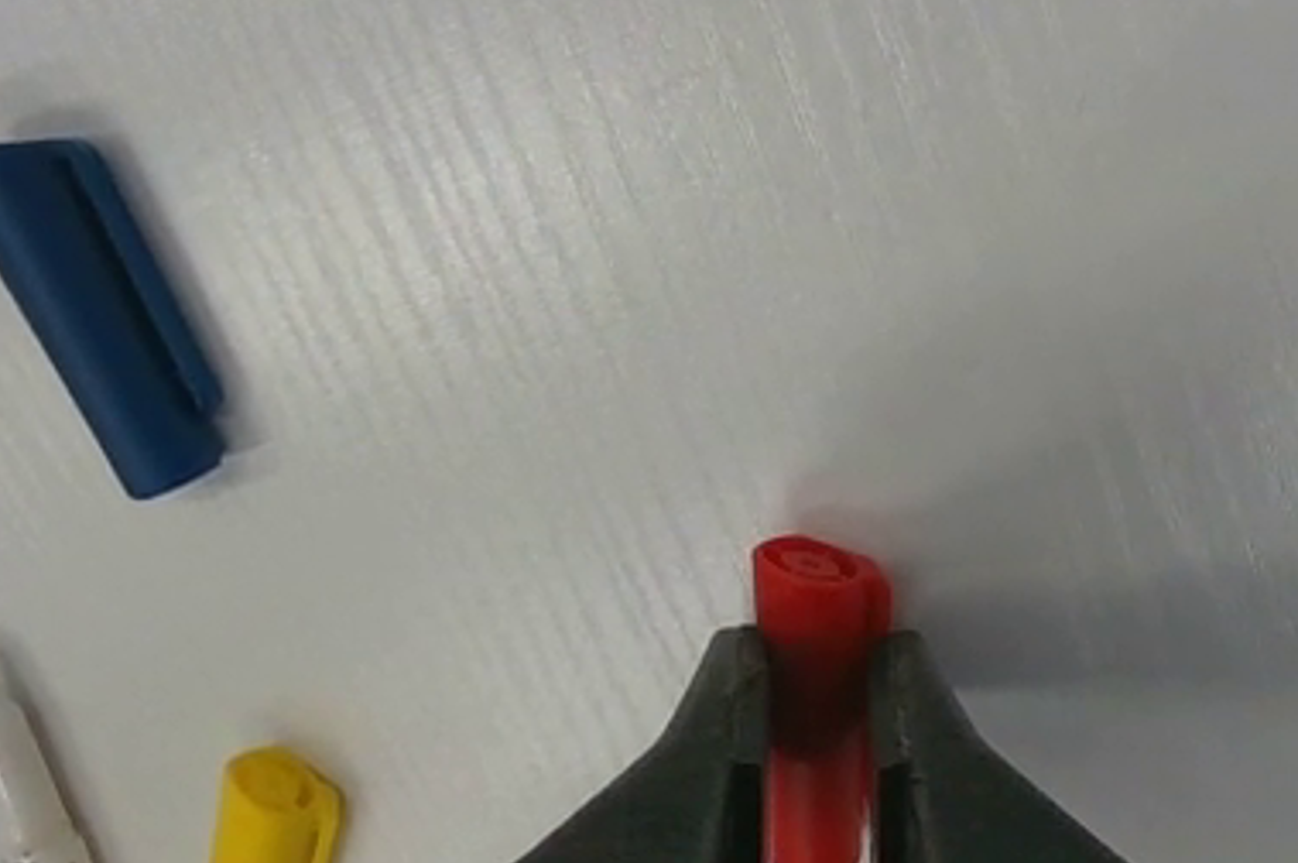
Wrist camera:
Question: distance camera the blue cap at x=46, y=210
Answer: 140 mm.

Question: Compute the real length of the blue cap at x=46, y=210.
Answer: close to 39 mm

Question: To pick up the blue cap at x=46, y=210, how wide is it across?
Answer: Best guess: 14 mm.

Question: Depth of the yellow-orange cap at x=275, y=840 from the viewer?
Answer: It's about 171 mm away.

